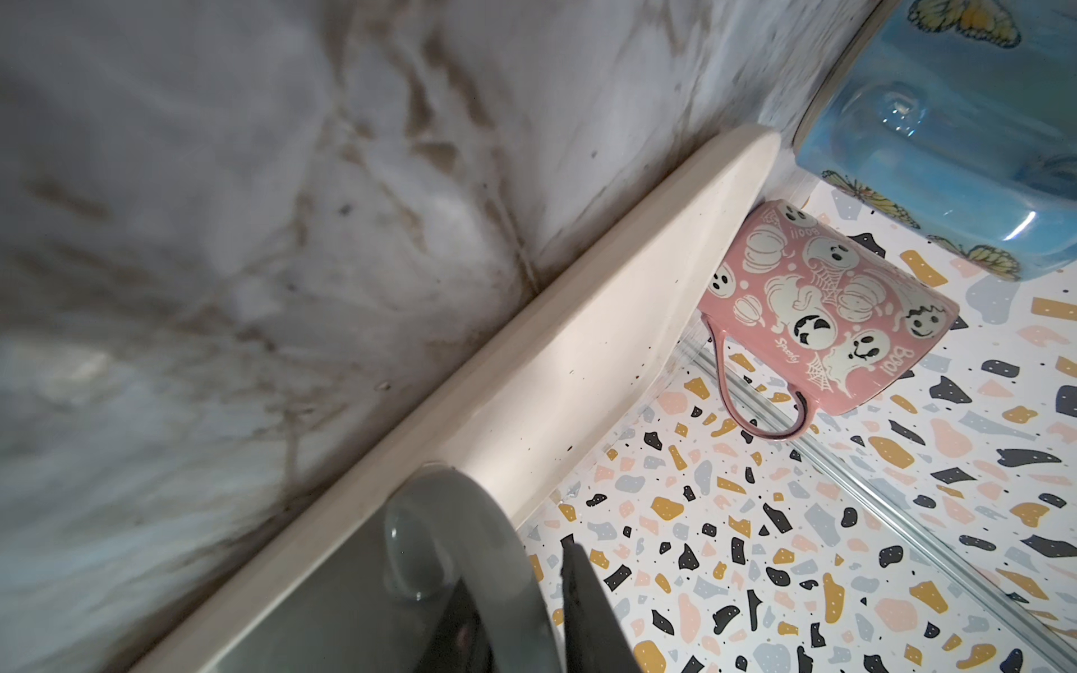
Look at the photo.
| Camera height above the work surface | 50 mm |
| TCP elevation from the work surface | 47 mm |
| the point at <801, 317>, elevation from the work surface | 60 mm |
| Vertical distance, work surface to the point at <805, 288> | 51 mm |
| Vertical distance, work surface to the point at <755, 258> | 18 mm |
